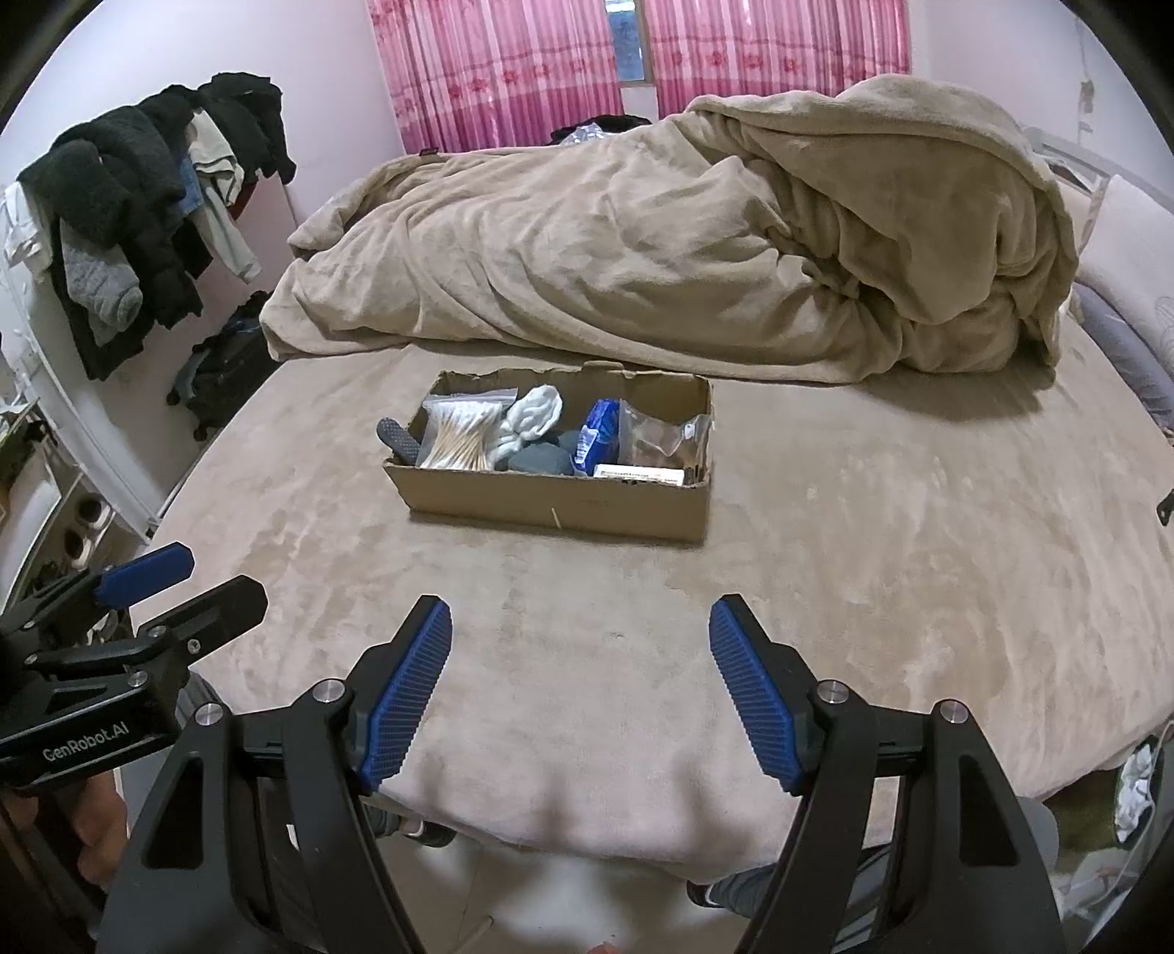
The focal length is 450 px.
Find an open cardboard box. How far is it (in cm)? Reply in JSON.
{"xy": [558, 503], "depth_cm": 32.8}
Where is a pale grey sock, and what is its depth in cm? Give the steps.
Position in the image: (532, 414)
Edges: (487, 457), (559, 392)
Apparent size = sqrt((559 - 487)^2 + (457 - 392)^2) = 97 px
Physical size ≈ 8.0 cm
Distance from the camera = focal length * physical size / apparent size = 450 * 8.0 / 97 = 37.1 cm
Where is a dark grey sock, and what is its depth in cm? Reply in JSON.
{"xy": [539, 461], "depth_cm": 34.1}
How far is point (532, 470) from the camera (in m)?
0.334
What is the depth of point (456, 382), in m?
0.421
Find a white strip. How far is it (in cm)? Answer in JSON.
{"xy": [638, 475], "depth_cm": 31.8}
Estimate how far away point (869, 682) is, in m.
0.242
